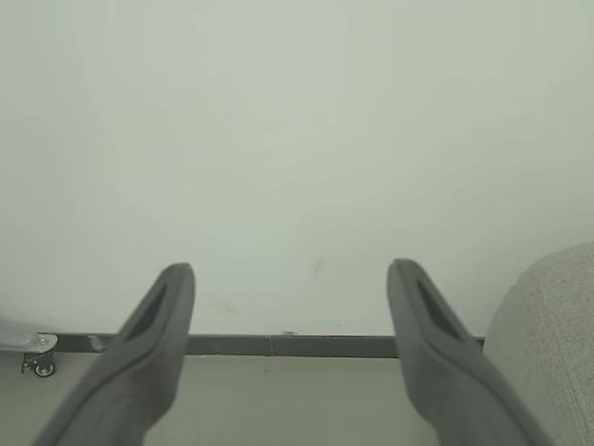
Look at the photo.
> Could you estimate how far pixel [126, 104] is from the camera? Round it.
The range from the camera to pixel [126, 104] is 67 centimetres.
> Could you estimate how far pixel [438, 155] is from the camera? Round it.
The range from the camera to pixel [438, 155] is 63 centimetres.
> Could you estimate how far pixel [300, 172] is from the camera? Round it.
The range from the camera to pixel [300, 172] is 68 centimetres.
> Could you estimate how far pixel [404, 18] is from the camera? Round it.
The range from the camera to pixel [404, 18] is 56 centimetres.
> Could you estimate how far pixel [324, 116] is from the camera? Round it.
The range from the camera to pixel [324, 116] is 63 centimetres.
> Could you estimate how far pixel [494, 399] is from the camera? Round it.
The range from the camera to pixel [494, 399] is 7 centimetres.
